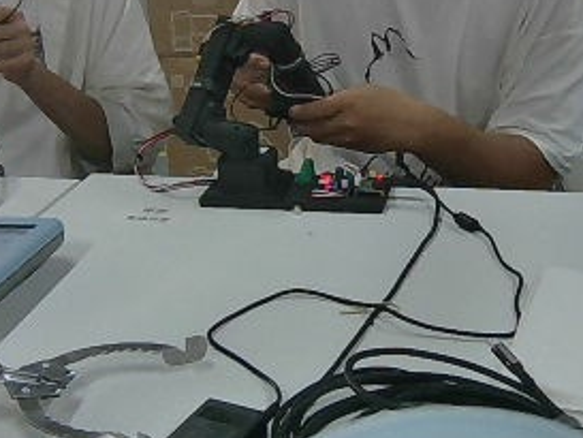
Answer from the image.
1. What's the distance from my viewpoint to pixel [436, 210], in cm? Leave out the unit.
101.5
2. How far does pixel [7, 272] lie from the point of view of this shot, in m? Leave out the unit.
0.855
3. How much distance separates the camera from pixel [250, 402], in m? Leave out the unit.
0.711
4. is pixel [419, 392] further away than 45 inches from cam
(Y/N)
N
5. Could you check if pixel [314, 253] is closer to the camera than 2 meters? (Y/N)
Y
